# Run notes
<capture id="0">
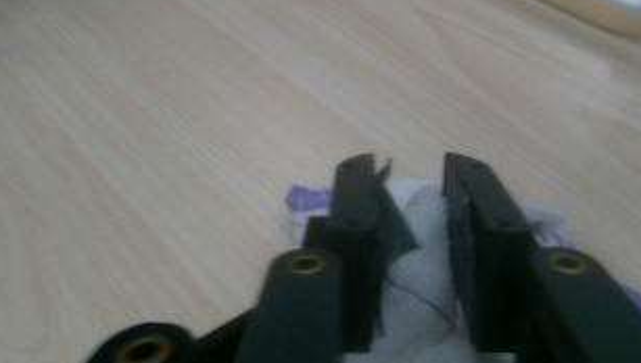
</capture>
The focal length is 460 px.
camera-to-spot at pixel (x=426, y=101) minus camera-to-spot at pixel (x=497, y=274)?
4.3 inches.

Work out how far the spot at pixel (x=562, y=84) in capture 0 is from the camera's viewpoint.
7.0 inches.

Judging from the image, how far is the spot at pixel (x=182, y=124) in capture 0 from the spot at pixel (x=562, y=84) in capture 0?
6.2 inches.

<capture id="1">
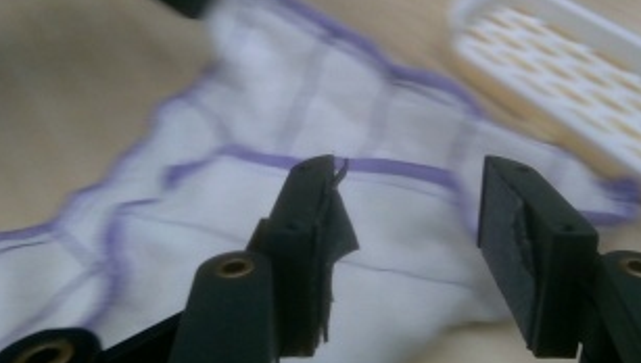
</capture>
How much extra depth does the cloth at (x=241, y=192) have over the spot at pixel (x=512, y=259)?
5.5 inches.

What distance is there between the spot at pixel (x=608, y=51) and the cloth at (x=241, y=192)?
8.1 inches.

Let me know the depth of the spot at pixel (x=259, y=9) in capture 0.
8.8 inches.

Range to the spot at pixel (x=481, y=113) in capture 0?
6.9 inches.

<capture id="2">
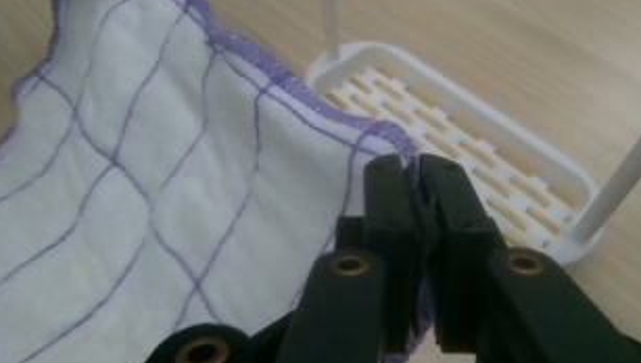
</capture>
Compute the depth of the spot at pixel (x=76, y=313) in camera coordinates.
8.1 inches.

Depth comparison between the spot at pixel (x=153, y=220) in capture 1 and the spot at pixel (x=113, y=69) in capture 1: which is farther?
The spot at pixel (x=113, y=69) in capture 1.

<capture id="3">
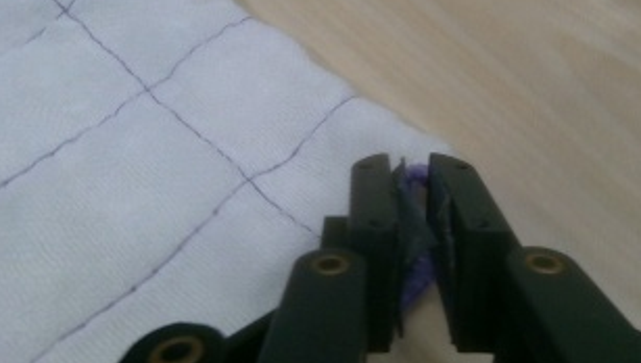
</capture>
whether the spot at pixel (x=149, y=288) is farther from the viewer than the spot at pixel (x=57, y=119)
No.

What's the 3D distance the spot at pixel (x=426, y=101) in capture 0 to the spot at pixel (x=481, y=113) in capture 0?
0.9 inches.

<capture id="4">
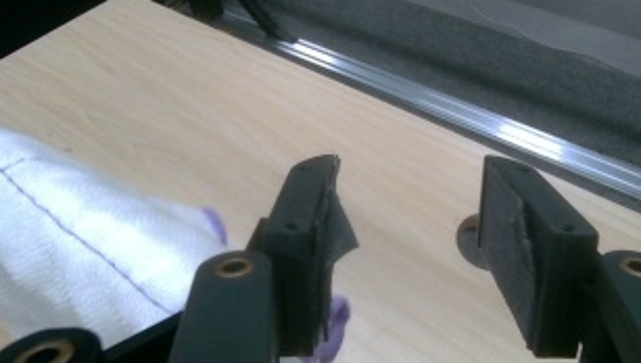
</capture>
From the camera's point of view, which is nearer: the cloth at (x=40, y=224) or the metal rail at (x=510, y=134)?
The cloth.

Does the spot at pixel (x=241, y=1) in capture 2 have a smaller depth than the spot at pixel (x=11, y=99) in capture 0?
No.

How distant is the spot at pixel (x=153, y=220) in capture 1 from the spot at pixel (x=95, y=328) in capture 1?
2.0 inches.

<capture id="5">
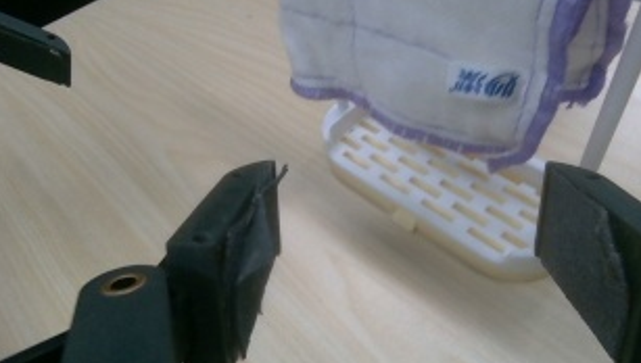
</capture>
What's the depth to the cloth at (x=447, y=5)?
5.9 inches.

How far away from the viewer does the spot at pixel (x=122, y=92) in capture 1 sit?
10.7 inches.

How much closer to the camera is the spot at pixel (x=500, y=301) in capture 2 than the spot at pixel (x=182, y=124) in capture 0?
5.2 inches.

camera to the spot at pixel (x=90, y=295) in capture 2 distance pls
8.1 inches.

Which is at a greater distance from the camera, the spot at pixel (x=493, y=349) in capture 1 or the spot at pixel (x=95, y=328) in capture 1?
The spot at pixel (x=95, y=328) in capture 1.

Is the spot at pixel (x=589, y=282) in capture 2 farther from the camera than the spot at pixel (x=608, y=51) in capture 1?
No.

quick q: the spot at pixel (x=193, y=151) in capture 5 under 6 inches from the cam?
No.

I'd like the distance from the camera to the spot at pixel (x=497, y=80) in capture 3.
5.3 inches.

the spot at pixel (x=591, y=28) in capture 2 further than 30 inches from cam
No.

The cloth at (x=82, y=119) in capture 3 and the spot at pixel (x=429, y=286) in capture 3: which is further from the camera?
The cloth at (x=82, y=119) in capture 3.

